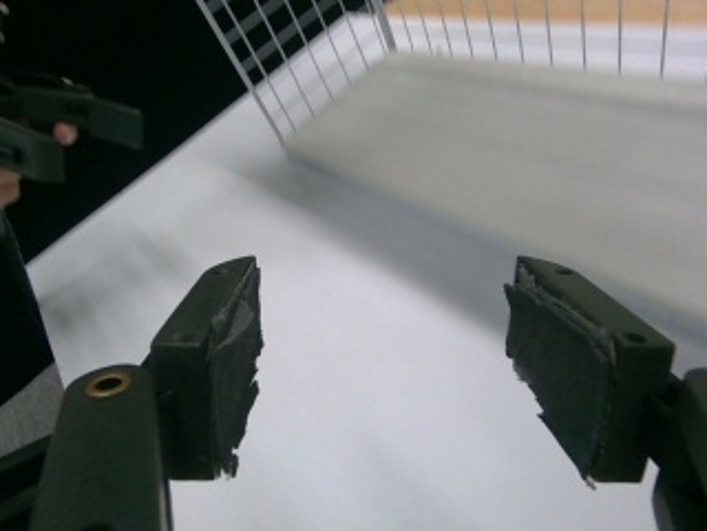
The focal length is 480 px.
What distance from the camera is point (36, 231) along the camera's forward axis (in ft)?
3.08

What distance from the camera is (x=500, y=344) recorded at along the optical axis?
0.25 meters

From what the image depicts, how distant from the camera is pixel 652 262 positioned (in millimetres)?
226

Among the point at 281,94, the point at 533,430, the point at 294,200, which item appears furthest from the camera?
the point at 281,94

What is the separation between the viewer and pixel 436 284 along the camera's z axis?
0.945 feet

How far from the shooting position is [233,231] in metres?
0.41

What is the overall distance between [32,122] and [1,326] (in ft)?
3.66

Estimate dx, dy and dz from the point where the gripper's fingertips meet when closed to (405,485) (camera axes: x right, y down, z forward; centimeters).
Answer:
(1.7, 9.5, 10.8)

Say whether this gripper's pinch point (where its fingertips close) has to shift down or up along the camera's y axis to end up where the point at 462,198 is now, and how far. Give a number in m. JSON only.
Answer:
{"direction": "up", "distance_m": 0.049}

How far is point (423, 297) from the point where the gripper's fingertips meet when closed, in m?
0.18

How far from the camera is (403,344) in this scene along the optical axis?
27.0 centimetres

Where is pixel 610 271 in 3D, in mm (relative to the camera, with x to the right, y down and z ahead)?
(124, 3, 233)

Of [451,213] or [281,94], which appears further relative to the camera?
[281,94]

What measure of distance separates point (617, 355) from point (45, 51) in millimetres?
1020

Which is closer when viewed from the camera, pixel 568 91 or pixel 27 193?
pixel 568 91

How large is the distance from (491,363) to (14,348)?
4.478ft

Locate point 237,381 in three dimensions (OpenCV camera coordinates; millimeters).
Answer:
(-19, 19, 80)

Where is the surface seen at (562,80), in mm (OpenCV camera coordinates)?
(148, -131, 341)

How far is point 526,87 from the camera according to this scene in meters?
0.35

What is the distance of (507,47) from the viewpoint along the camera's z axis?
0.40 metres

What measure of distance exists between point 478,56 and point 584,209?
20.8 centimetres

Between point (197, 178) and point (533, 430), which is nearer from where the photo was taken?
point (533, 430)

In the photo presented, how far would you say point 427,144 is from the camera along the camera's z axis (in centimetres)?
35.4

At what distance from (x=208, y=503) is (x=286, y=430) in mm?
54

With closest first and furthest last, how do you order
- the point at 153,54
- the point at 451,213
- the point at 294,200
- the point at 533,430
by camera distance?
the point at 533,430, the point at 451,213, the point at 294,200, the point at 153,54

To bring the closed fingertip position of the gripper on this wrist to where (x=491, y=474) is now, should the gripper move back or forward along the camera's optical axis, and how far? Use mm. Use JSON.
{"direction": "forward", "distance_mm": 97}

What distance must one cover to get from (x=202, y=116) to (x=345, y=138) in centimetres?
60.6
